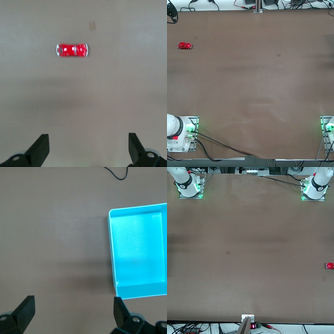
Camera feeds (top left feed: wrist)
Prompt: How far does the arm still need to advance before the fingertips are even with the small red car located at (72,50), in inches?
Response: Roughly 13.4 in.

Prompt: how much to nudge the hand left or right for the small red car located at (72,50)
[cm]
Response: I'd say 8.4 cm left.

